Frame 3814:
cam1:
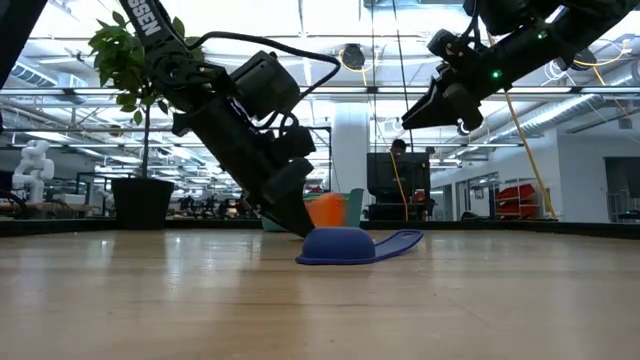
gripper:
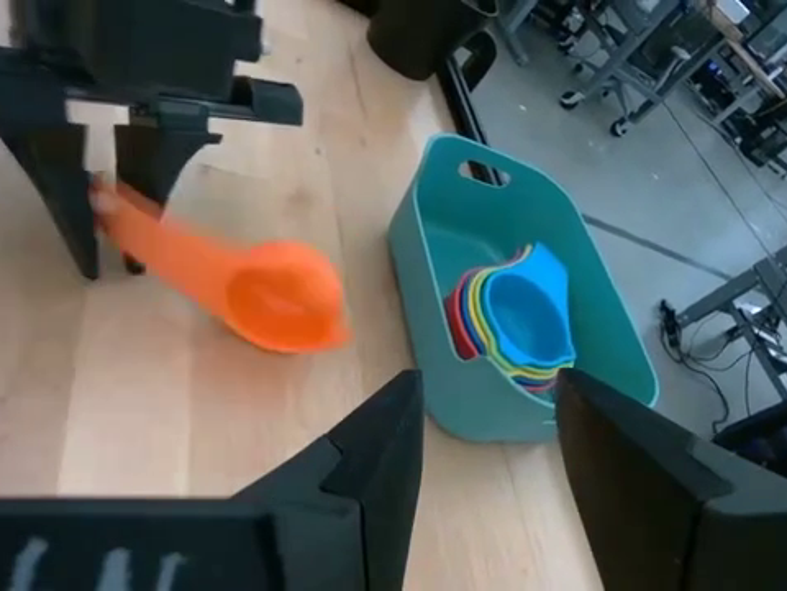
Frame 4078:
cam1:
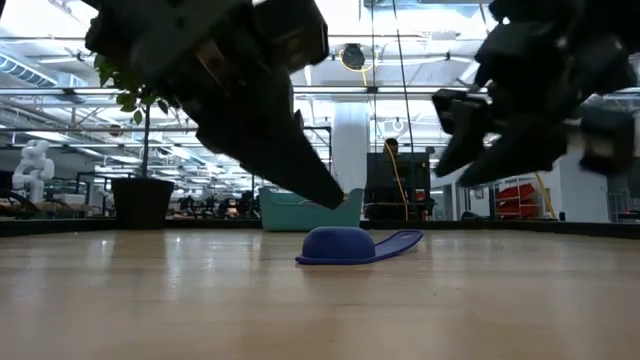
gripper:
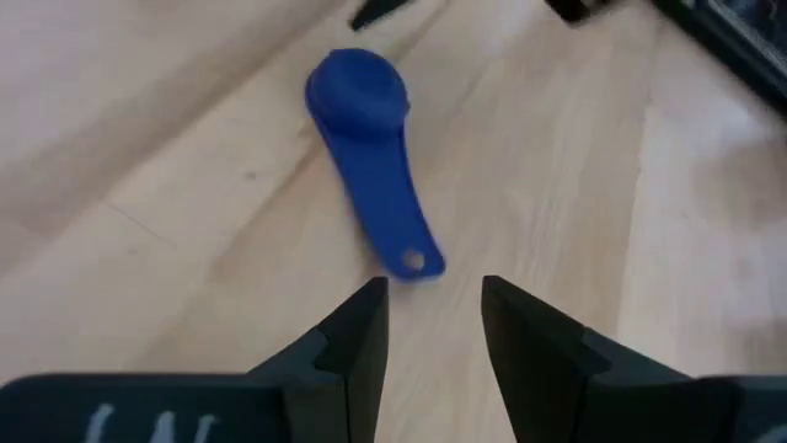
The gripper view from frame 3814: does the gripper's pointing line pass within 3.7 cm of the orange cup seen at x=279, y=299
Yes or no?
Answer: No
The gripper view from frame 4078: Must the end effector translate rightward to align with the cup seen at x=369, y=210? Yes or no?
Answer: No
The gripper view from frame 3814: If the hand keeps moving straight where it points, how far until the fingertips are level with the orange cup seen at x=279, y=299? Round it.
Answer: ~12 cm
